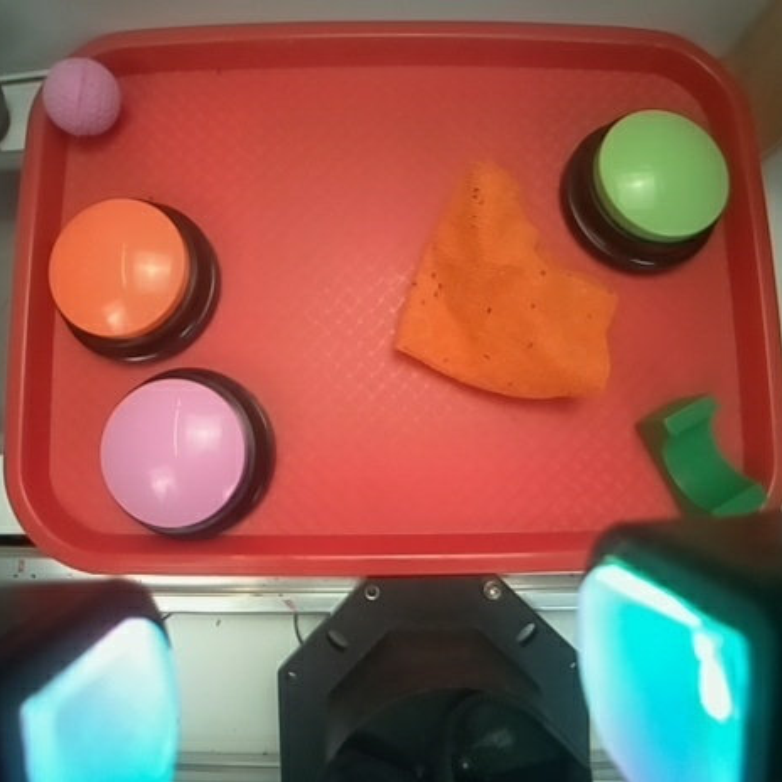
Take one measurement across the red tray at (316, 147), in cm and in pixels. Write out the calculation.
Physical span ≈ 40.6 cm
Opposite edges: (14, 299), (774, 299)
Apparent span = 774 − 14 = 760 px
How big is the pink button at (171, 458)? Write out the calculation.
Physical span ≈ 7.1 cm
Opposite edges: (123, 507), (230, 400)
Apparent span = √((230 − 123)² + (507 − 400)²) = 151 px
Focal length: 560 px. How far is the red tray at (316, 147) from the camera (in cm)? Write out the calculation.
Distance = focal length × physical span / apparent span = 560 × 40.6 / 760 = 29.9 cm
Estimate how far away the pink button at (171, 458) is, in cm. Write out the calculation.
Distance = focal length × physical span / apparent span = 560 × 7.1 / 151 = 26.3 cm
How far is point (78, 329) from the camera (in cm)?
26.7
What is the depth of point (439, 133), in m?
0.31
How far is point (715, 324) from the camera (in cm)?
30.0
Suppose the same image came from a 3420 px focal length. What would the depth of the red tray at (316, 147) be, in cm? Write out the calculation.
Distance = focal length × physical span / apparent span = 3420 × 40.6 / 760 = 182.7 cm
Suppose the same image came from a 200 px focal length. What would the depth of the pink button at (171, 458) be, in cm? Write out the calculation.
Distance = focal length × physical span / apparent span = 200 × 7.1 / 151 = 9.4 cm
